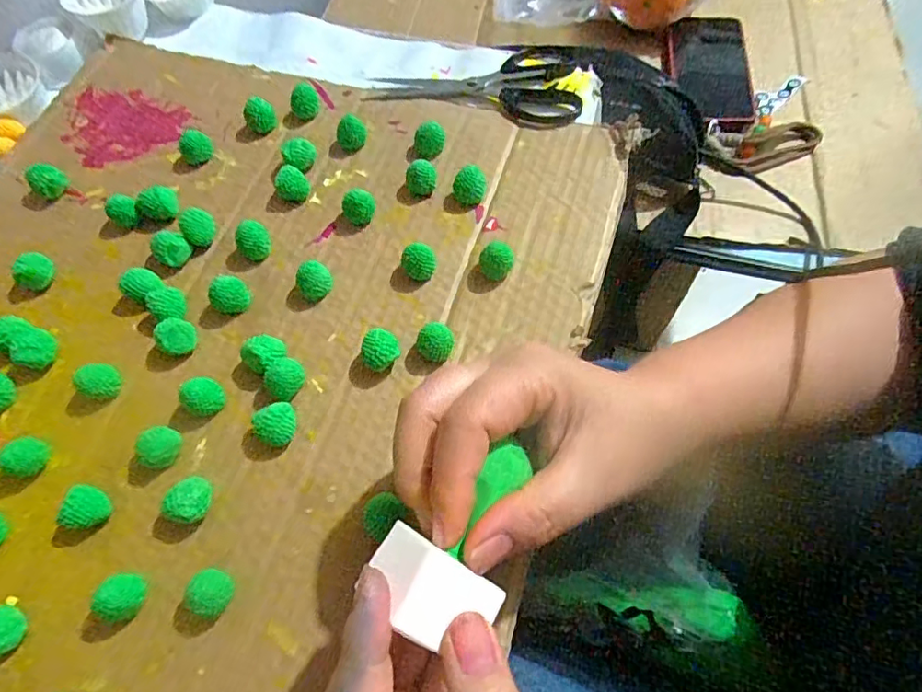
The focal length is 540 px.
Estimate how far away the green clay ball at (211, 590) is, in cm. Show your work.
Edge pixels: (220, 569), (197, 616)
Physical span ≈ 2.2 cm
Span in pixels = sqrt((220 - 197)^2 + (616 - 569)^2) = 52 px
Distance from the camera = focal length * physical span / span in pixels = 540 * 2.2 / 52 = 22.8 cm
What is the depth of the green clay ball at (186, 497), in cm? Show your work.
Edge pixels: (161, 500), (212, 500)
Physical span ≈ 2.4 cm
Span in pixels = 212 - 161 = 51 px
Distance from the camera = focal length * physical span / span in pixels = 540 * 2.4 / 51 = 25.4 cm
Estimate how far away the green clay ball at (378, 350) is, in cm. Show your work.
Edge pixels: (379, 327), (379, 373)
Physical span ≈ 2.4 cm
Span in pixels = 373 - 327 = 46 px
Distance from the camera = focal length * physical span / span in pixels = 540 * 2.4 / 46 = 28.2 cm
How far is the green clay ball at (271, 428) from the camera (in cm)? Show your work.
Edge pixels: (276, 402), (276, 449)
Physical span ≈ 2.3 cm
Span in pixels = 449 - 402 = 47 px
Distance from the camera = focal length * physical span / span in pixels = 540 * 2.3 / 47 = 26.4 cm
